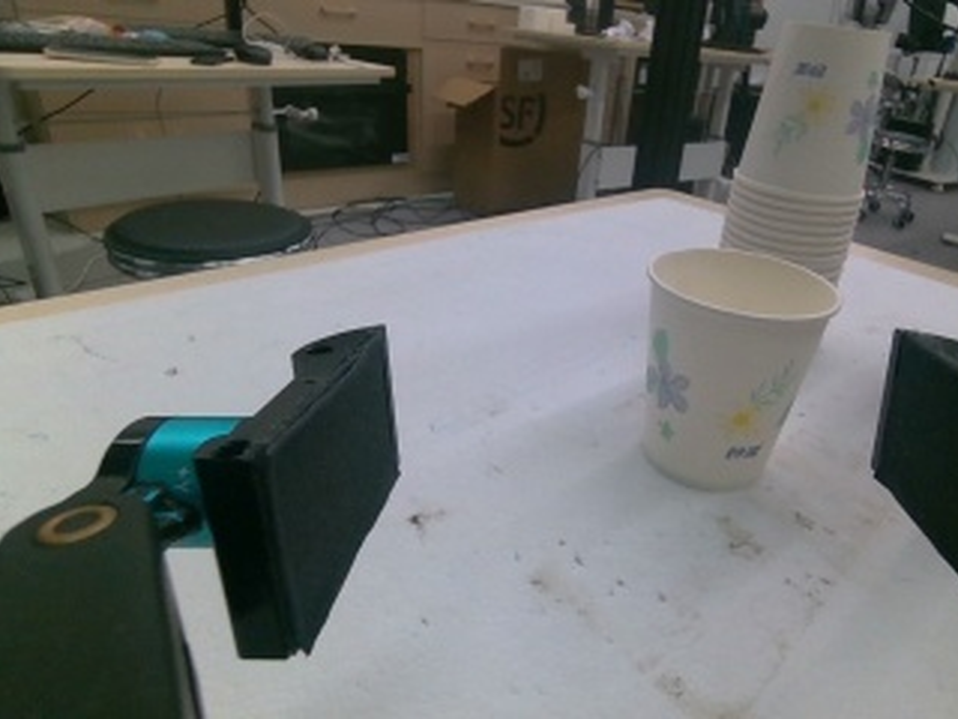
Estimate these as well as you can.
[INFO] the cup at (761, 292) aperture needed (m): 0.057
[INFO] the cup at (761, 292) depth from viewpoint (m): 0.278
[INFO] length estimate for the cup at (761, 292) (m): 0.100
